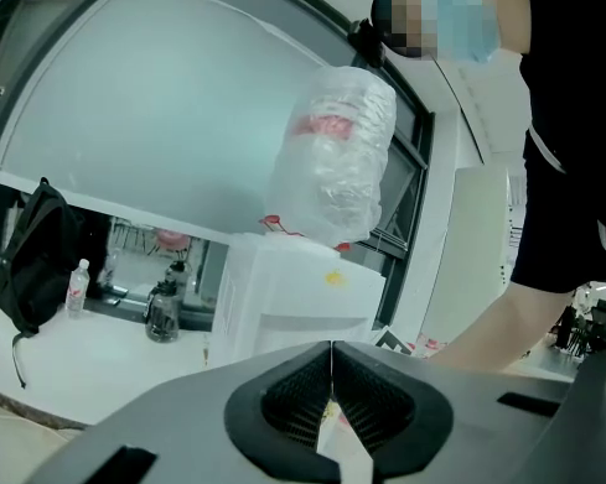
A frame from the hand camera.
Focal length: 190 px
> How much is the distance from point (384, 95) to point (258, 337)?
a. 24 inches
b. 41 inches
a
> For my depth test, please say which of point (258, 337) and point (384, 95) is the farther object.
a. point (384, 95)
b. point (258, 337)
a
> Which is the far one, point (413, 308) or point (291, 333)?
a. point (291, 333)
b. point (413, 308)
b
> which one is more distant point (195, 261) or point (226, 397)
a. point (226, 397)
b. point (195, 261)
b
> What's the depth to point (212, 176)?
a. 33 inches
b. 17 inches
a
